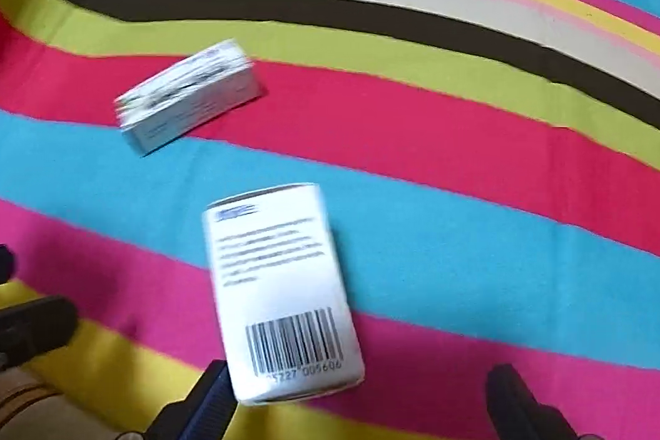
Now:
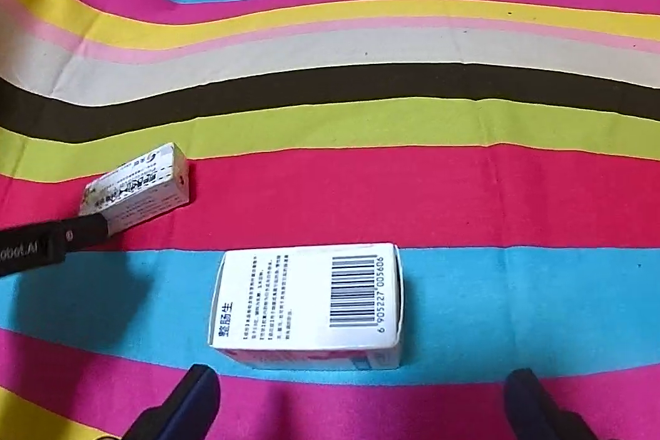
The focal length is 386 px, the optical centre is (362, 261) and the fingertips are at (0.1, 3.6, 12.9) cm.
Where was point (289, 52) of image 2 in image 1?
out of view
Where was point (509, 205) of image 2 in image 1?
[568, 186]
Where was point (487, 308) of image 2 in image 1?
[536, 273]
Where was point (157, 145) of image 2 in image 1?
[217, 40]
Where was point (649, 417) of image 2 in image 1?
[653, 418]
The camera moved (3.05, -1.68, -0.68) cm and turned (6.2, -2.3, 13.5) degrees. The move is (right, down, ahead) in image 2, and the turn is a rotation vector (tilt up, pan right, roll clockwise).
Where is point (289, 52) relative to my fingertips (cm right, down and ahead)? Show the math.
Match in image 1: out of view, so can't triangulate
Estimated depth ~ 27.3 cm
Right of the camera ~ -5.8 cm
Down from the camera ~ -16.8 cm
Offset = (right, down, depth) - fingertips = (-5.8, -16.8, 27.3) - (0.1, 3.6, 12.9) = (-5.9, -20.4, 14.4) cm
If I closed now, would that point be between the fingertips? no
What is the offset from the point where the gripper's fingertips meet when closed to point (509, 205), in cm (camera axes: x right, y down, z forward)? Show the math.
Match in image 1: (568, 186)
Lens distortion: too large to triangulate
Estimated depth ~ 18.8 cm
Right of the camera ~ 7.6 cm
Down from the camera ~ -2.9 cm
Offset = (right, down, depth) - fingertips = (7.6, -2.9, 18.8) - (0.1, 3.6, 12.9) = (7.5, -6.5, 5.9) cm
If I closed now, would that point be between the fingertips? no
